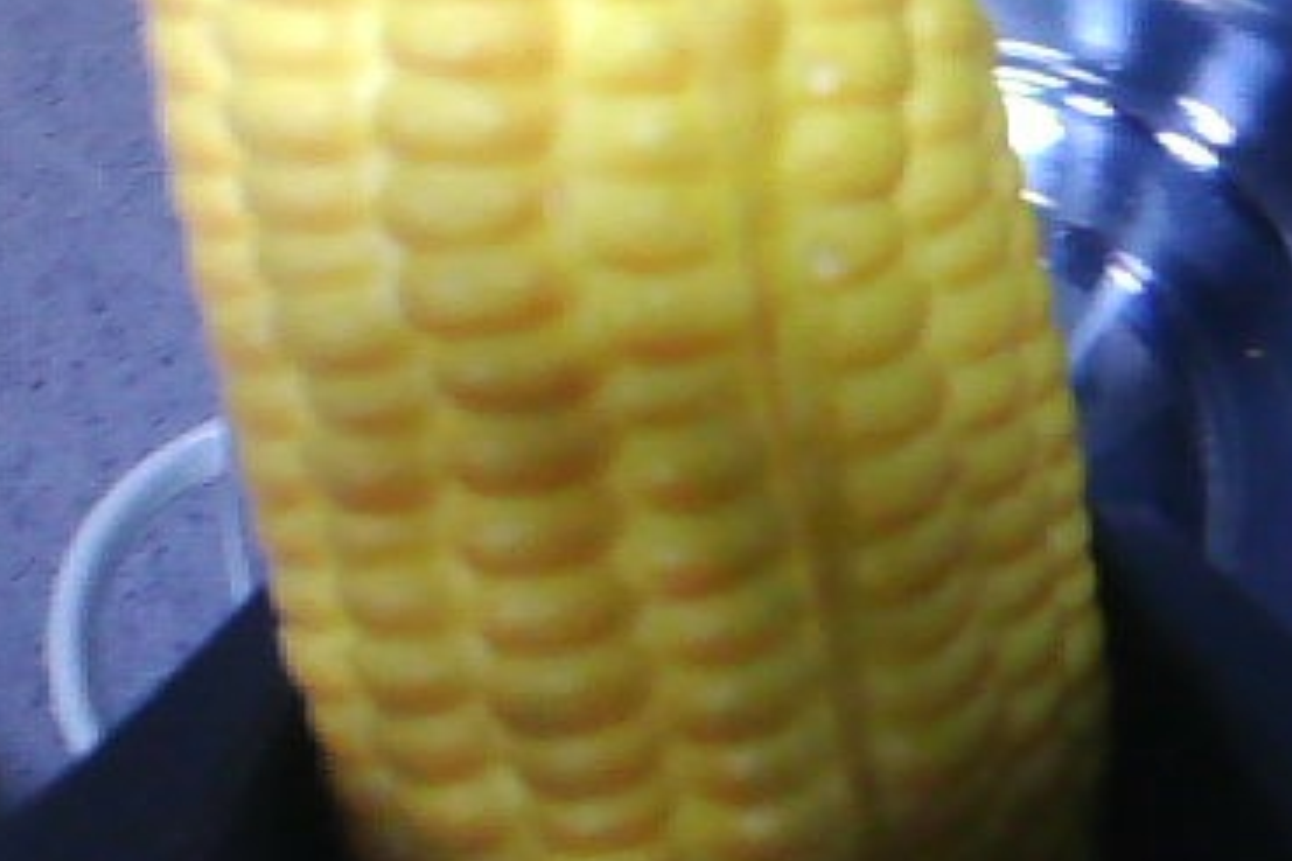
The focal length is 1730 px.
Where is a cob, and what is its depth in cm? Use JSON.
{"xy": [617, 281], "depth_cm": 8.1}
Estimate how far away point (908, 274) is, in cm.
8.7
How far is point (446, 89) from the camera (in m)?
0.08
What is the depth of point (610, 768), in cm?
8.7
